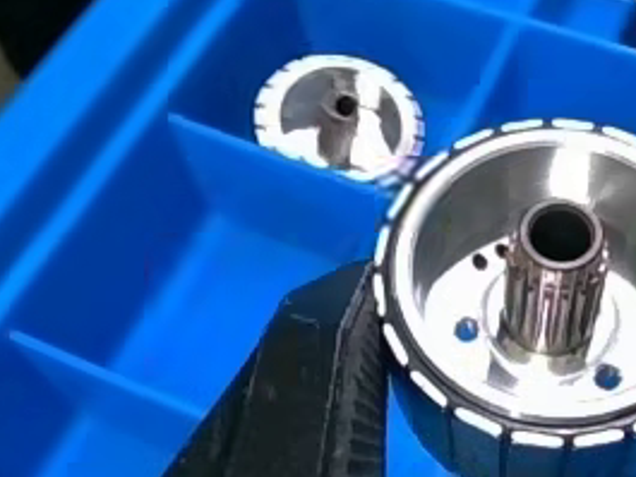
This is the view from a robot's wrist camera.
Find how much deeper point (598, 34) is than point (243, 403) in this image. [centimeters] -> 14.9
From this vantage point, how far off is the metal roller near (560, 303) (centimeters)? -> 8.4
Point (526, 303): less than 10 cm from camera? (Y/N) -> Y
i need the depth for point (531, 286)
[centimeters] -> 8.4
